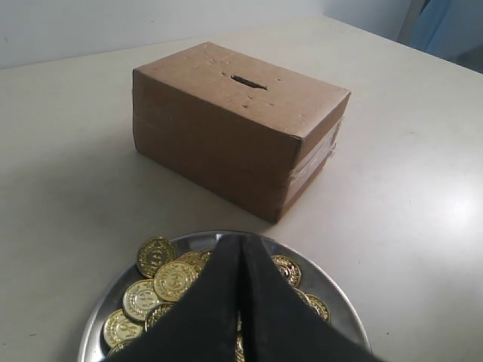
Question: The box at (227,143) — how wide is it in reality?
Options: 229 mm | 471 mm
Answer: 229 mm

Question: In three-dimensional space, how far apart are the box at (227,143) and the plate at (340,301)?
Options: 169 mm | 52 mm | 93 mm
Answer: 169 mm

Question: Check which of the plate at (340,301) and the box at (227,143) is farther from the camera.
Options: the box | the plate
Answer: the box

